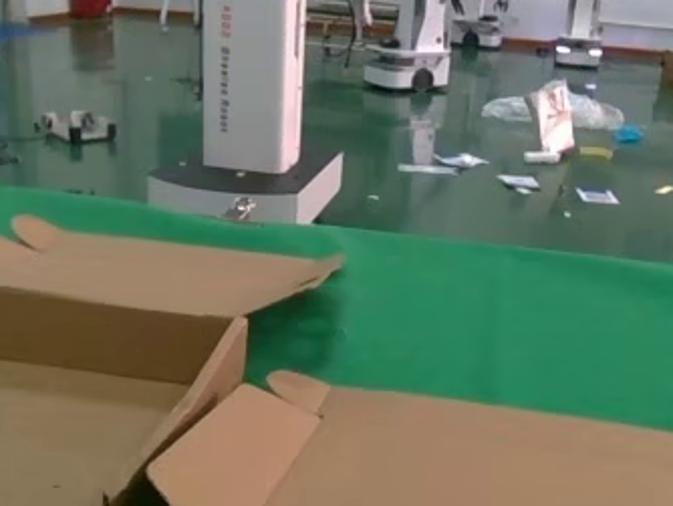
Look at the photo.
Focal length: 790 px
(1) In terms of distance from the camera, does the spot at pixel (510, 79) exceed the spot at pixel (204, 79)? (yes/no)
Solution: Yes
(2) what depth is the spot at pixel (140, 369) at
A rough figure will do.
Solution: Approx. 0.5 m
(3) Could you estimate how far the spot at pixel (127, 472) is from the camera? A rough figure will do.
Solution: Approx. 0.3 m
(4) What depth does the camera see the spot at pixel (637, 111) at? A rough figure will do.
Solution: Approx. 5.1 m
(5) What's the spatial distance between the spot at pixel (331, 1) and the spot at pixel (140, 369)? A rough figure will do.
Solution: Approx. 6.0 m
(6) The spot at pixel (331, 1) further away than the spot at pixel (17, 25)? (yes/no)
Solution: No
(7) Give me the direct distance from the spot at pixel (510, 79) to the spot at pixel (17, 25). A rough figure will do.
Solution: Approx. 4.4 m
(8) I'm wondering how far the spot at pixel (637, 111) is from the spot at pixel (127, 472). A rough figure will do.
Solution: Approx. 5.3 m
